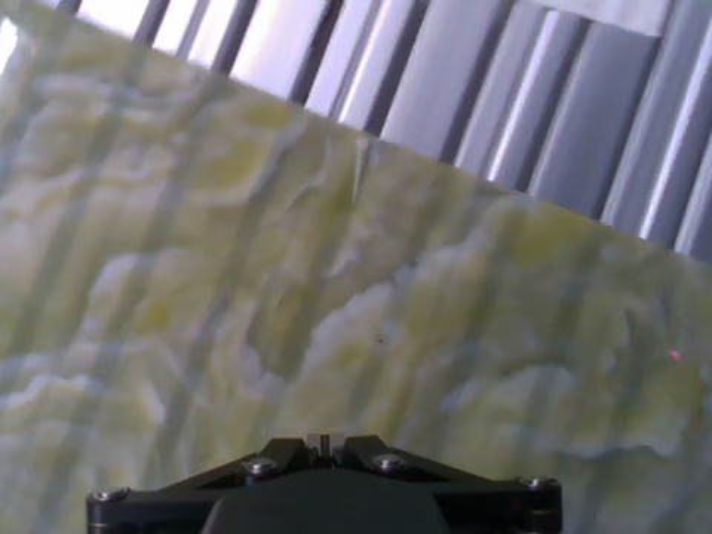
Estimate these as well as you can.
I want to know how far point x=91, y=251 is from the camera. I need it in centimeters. That's 31.4 cm.
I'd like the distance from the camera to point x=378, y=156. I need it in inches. Roughly 12.8 in.
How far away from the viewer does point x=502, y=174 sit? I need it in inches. Around 13.1 in.
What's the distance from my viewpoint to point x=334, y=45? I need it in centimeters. It's about 33.0 cm away.
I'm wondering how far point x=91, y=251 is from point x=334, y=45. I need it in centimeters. roughly 15.4 cm
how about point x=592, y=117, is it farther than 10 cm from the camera yes
